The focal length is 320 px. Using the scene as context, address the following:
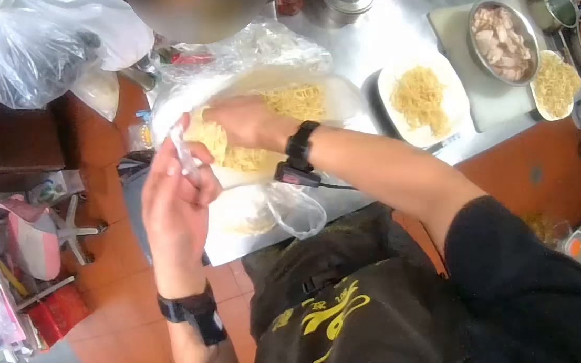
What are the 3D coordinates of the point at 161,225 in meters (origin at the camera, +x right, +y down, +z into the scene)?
(-0.122, 0.042, 0.286)

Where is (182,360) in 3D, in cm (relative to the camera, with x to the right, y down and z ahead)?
(-13.8, 23.2, 35.5)

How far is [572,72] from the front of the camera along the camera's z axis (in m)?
0.618

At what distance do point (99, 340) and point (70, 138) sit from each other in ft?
3.786

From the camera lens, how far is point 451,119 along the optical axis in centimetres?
71.0

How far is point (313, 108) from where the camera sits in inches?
26.22

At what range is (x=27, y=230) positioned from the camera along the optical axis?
3.815 feet

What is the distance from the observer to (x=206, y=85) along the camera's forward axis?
0.655m

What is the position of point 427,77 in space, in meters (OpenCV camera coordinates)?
(0.311, -0.234, 0.656)

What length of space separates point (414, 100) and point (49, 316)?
185.5 cm

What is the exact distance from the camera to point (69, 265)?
1.508 meters

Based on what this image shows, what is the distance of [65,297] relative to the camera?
1.403 metres

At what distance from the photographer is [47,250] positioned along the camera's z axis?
3.832ft

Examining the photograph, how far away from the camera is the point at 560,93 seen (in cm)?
64.6

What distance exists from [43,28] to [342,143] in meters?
0.404

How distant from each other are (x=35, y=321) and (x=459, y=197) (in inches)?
72.25
